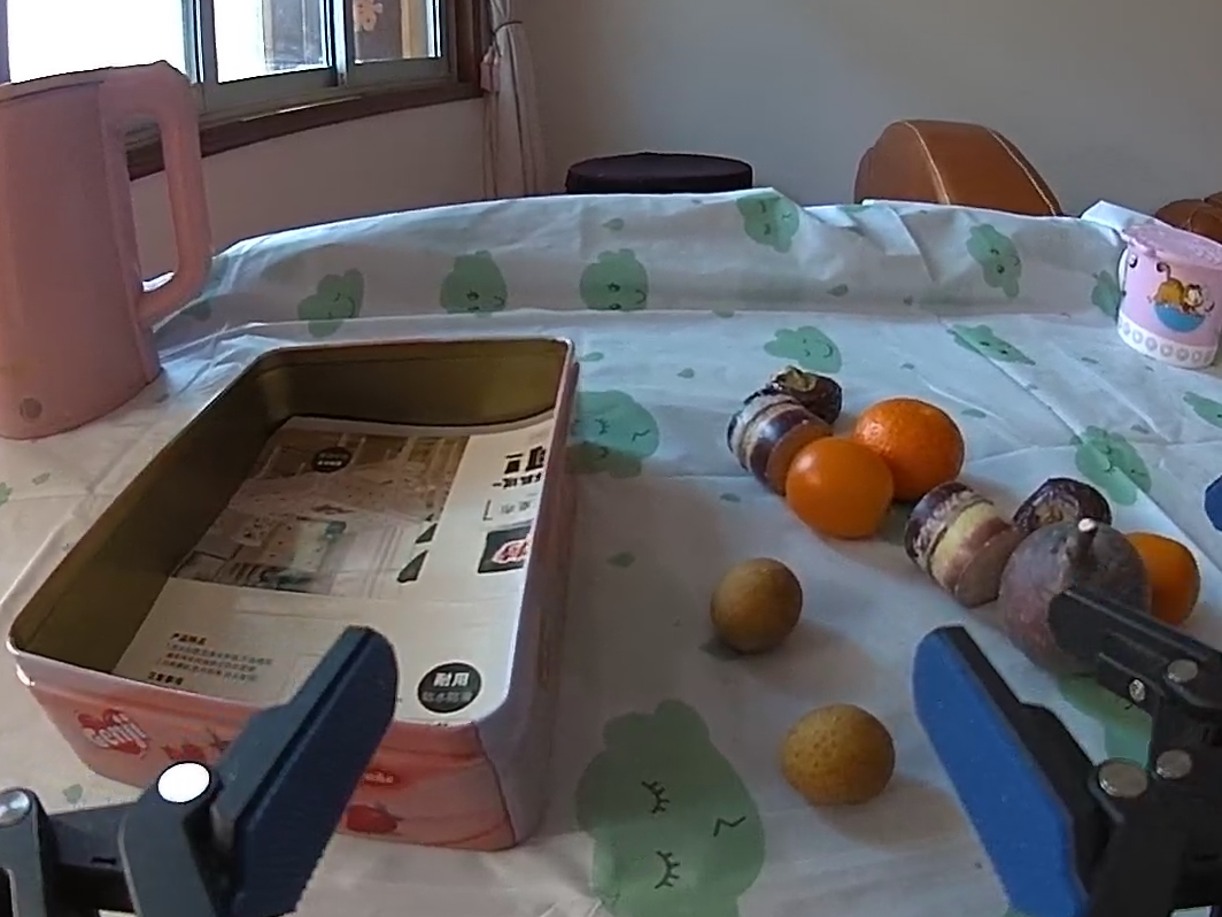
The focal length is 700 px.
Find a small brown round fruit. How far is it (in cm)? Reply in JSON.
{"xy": [759, 592], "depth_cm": 19.5}
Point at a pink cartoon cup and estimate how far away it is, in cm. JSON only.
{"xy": [1180, 276], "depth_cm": 37.4}
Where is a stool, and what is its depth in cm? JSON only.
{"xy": [644, 172], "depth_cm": 206.3}
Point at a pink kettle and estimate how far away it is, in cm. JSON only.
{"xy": [63, 313], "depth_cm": 30.2}
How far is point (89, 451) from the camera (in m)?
0.29
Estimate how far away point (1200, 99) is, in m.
1.86
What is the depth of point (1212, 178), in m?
1.99
